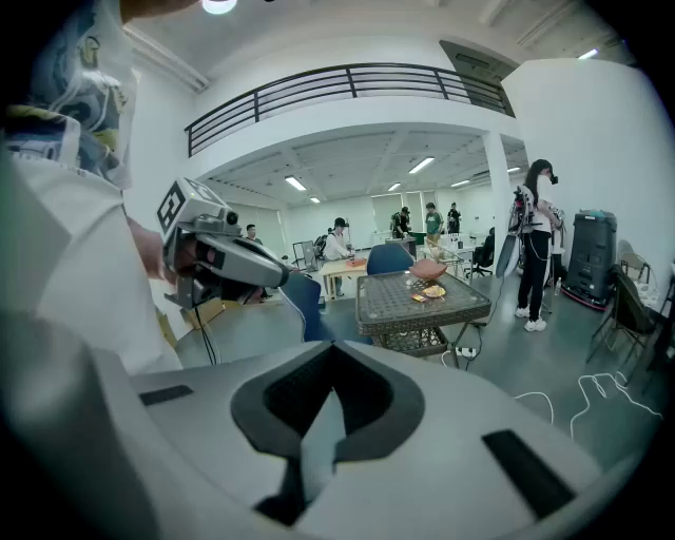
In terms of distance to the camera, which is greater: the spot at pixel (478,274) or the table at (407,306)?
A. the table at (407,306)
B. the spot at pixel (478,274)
B
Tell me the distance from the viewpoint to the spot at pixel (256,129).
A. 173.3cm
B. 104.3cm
A
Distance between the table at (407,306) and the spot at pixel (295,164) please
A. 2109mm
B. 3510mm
B
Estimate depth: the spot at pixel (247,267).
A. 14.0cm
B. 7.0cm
A
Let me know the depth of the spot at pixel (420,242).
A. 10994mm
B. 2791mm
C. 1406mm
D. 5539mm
D
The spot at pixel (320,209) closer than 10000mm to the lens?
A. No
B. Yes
B
